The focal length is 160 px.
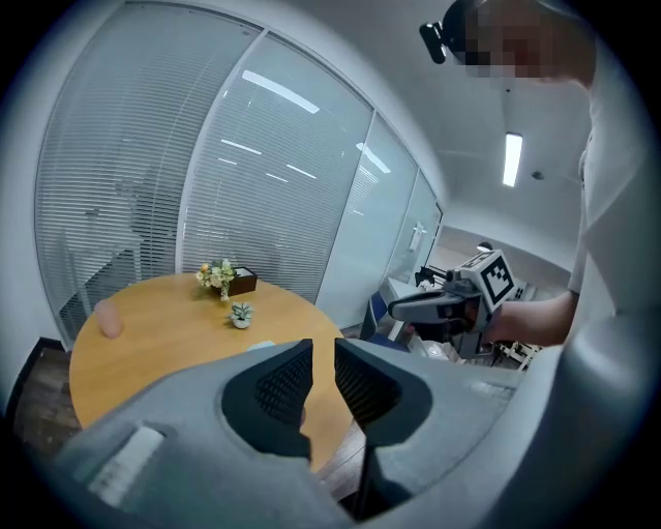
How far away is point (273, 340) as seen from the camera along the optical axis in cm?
52.3

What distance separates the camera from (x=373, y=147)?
51.16 inches

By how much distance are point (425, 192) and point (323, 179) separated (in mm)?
2245

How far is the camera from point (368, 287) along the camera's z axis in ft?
6.88

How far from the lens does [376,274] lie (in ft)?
6.91

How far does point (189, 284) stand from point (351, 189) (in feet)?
4.47

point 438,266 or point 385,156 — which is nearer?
point 385,156

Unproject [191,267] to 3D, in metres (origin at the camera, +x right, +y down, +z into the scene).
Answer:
(-0.823, 0.019, 0.745)

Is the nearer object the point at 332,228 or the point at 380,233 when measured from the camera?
the point at 332,228

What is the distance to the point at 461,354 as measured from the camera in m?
0.17

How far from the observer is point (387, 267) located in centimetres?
226.4

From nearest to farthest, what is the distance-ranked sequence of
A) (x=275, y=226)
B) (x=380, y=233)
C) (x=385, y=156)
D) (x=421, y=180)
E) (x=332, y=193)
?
(x=275, y=226) → (x=332, y=193) → (x=385, y=156) → (x=380, y=233) → (x=421, y=180)

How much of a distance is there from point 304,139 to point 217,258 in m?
0.97

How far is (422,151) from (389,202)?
125.8cm

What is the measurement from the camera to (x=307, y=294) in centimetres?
142.6

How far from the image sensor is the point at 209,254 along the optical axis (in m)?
0.80

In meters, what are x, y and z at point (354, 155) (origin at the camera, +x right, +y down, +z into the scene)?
(0.209, -0.946, 1.190)

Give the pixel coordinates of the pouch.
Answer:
(259, 346)
